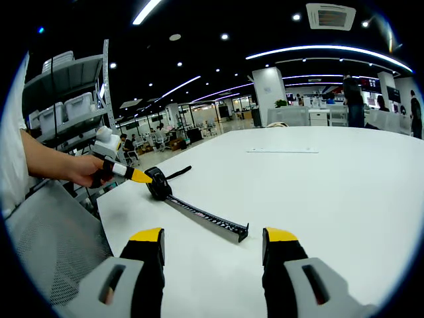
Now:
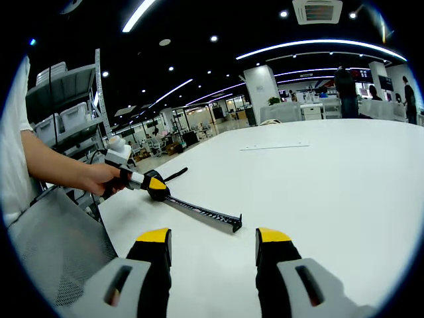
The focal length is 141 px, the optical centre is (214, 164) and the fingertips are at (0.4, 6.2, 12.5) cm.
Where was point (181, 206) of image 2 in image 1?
[183, 208]
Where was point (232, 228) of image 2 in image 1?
[238, 238]
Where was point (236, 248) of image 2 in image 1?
[242, 258]
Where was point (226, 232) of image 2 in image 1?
[232, 241]
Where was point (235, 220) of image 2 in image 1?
[241, 229]
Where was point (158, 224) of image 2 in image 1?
[156, 224]
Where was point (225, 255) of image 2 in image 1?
[229, 265]
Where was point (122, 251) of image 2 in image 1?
[116, 249]
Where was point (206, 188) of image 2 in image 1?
[210, 190]
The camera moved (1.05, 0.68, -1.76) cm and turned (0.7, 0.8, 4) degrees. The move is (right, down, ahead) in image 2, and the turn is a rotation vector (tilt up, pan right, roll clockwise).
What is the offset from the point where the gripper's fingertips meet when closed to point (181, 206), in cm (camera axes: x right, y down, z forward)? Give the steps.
Same point in image 1: (183, 208)
Lens distortion: small
With the camera's turn undone = (183, 208) rotated by (-0.7, -0.8, -4) degrees = (184, 212)
Parallax in y = 212 - 206 = 6 px, too small to triangulate
Depth by eye: about 30.9 cm
Right of the camera: about -7.4 cm
Down from the camera: about 9.7 cm
From the fingertips = (right, down, depth) - fingertips = (-7.4, 9.7, 30.9) - (0.4, 6.2, 12.5) = (-7.8, 3.5, 18.4) cm
Would closing now pinch that exact spot? no
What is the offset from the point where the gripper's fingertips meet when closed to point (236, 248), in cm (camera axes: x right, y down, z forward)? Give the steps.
Same point in image 1: (242, 258)
Lens distortion: too large to triangulate
Depth by eye: about 17.3 cm
Right of the camera: about 3.1 cm
Down from the camera: about 12.0 cm
From the fingertips = (right, down, depth) - fingertips = (3.1, 12.0, 17.3) - (0.4, 6.2, 12.5) = (2.7, 5.8, 4.8) cm
Would closing now pinch that exact spot? no
